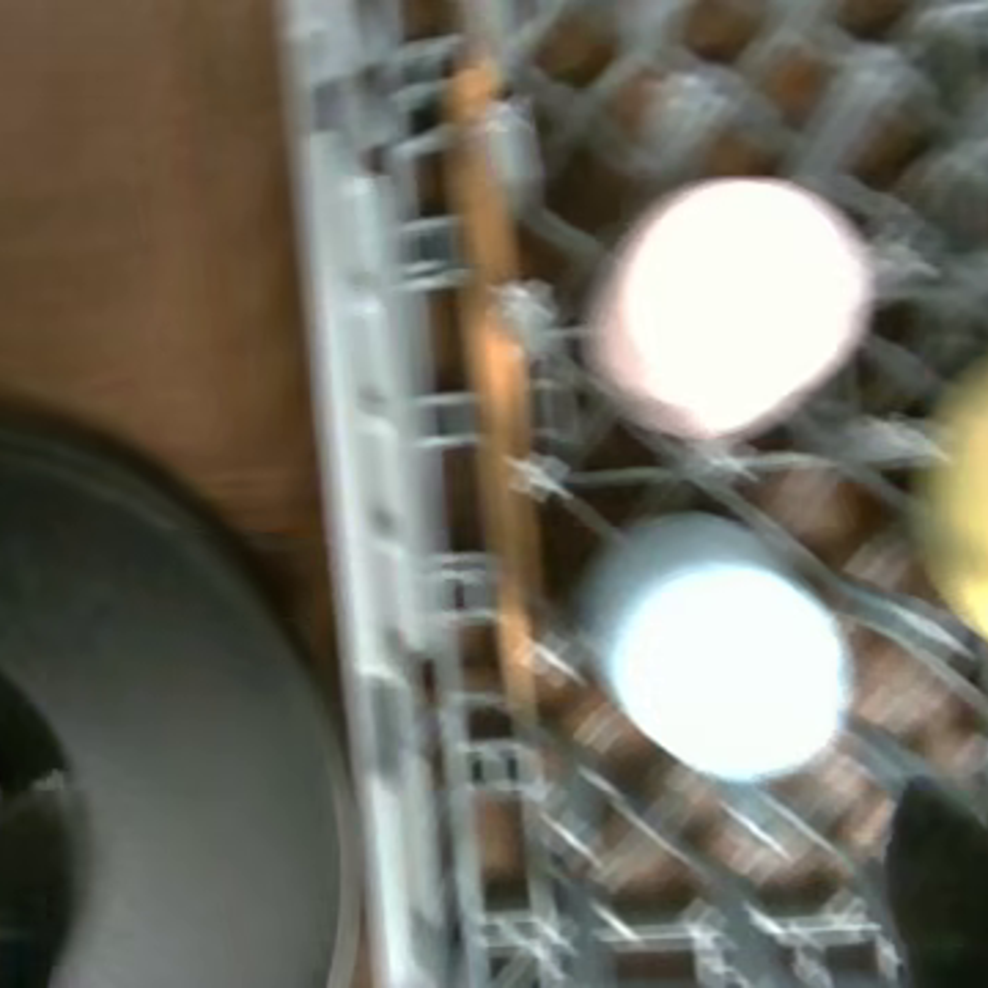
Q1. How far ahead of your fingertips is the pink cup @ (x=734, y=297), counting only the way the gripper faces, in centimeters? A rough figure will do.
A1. 16cm

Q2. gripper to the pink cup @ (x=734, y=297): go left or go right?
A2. right

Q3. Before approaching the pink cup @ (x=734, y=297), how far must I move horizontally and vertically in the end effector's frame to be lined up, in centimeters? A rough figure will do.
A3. right by 7cm; up by 2cm

